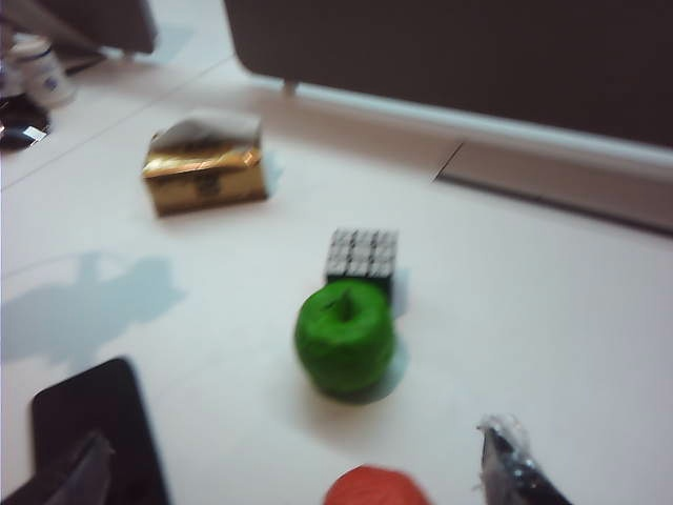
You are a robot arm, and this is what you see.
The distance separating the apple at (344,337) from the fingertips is 9.5 in.
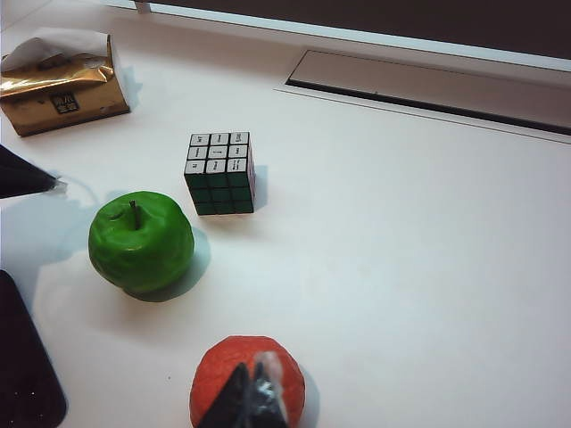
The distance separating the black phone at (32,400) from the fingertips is 11.0 in.
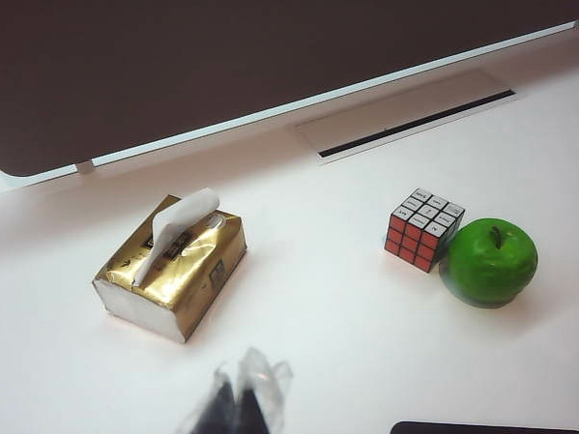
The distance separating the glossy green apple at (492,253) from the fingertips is 15.1 in.
